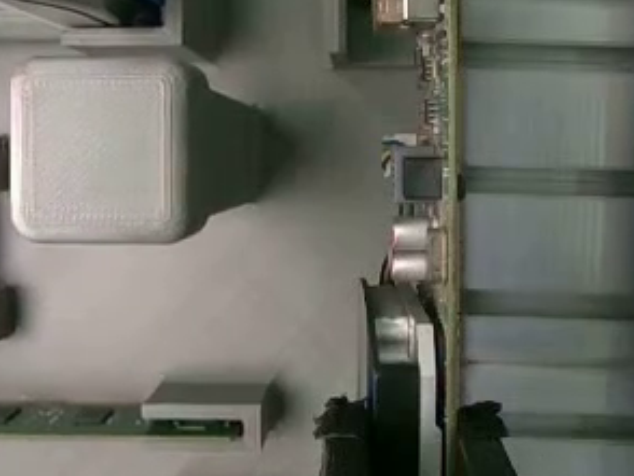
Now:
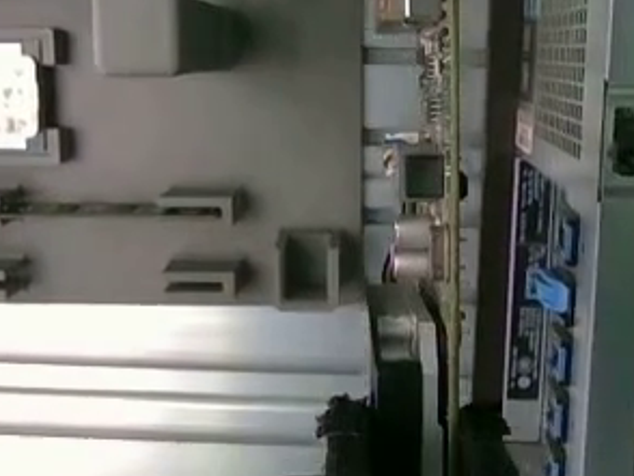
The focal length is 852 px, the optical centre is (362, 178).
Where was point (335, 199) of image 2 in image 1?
hidden
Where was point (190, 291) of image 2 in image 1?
out of view
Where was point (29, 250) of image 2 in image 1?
out of view
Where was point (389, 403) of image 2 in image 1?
on the gripper
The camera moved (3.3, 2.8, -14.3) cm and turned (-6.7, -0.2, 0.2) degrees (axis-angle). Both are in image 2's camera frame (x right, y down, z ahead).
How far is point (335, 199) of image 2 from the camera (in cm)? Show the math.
In image 1: hidden, so can't triangulate
Depth by eye ≈ 42.2 cm
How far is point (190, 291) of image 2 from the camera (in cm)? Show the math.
In image 1: out of view, so can't triangulate
Depth by eye ≈ 40.8 cm
